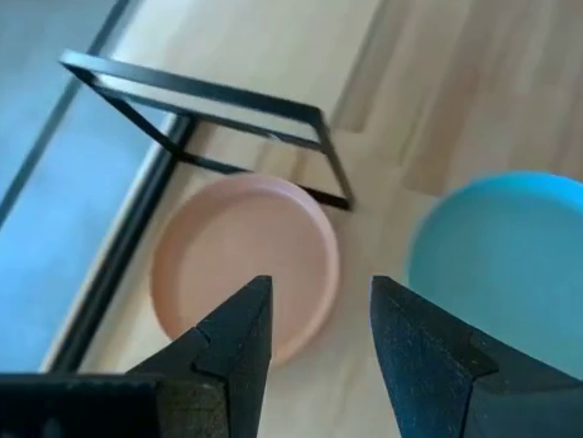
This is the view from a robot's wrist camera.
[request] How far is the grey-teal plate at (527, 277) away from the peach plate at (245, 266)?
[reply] About 0.247 m.
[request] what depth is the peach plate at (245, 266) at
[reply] About 0.399 m.
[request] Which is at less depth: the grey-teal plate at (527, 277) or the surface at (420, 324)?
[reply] The surface at (420, 324).
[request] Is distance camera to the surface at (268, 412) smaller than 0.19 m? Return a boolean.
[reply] False
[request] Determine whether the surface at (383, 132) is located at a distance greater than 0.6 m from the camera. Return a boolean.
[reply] False
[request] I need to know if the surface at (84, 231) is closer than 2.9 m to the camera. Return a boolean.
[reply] True
